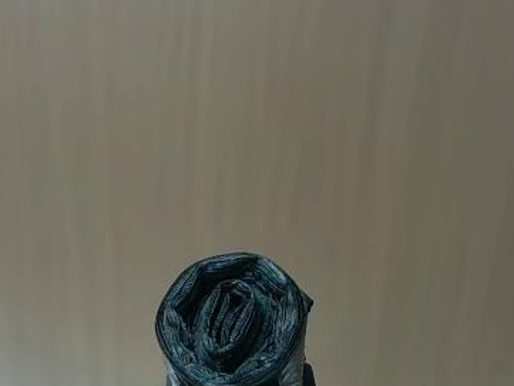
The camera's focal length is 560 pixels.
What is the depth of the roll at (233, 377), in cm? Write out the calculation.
Real size ≈ 3.3 cm
Edges: (171, 382), (307, 372)
Size in pixels = √((307 - 171)² + (382 - 372)²) = 136 px
Depth = focal length · real size / size in pixels = 560 · 3.3 / 136 = 13.6 cm
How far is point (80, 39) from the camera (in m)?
0.404
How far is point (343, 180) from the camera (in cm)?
41.8
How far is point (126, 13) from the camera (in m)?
0.395
